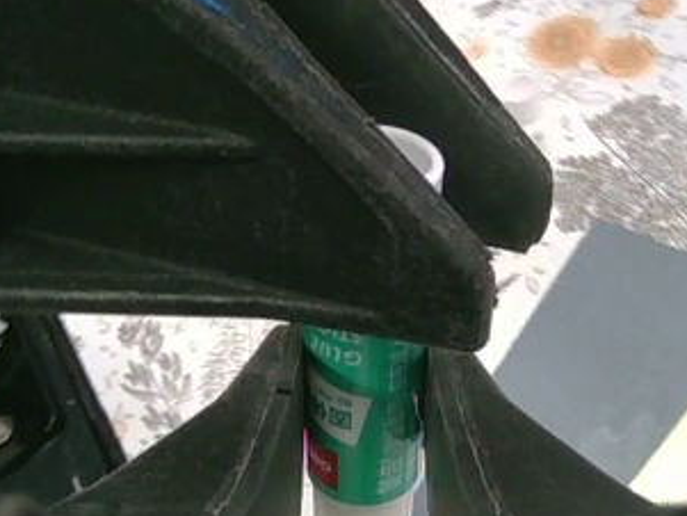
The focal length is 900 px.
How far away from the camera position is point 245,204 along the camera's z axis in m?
0.111

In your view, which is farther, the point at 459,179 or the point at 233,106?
the point at 459,179

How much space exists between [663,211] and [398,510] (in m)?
0.320

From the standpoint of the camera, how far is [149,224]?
0.118m

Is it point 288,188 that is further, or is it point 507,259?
point 507,259

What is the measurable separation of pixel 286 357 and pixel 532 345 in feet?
1.013

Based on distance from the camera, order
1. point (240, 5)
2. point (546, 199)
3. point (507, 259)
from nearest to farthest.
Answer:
point (240, 5), point (546, 199), point (507, 259)

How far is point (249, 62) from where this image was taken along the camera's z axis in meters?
0.098

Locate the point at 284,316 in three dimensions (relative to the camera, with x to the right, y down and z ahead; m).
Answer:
(-0.008, 0.007, 0.116)

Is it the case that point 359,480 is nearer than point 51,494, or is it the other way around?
point 359,480

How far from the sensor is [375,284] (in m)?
0.110

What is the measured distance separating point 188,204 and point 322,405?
4.2cm

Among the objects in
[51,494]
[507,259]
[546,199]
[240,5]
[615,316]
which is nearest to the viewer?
[240,5]

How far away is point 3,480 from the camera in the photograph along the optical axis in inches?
20.50

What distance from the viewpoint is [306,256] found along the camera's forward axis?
0.366ft

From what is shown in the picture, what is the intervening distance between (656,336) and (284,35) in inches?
13.14

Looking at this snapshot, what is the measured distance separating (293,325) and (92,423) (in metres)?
0.400

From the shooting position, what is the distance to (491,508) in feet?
0.256

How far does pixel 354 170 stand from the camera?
0.336 feet

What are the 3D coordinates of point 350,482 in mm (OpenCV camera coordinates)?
(1, 36, 145)

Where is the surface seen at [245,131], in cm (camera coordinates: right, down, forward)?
(-1.1, -1.5, 10.5)

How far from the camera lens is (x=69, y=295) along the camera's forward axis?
0.384 feet
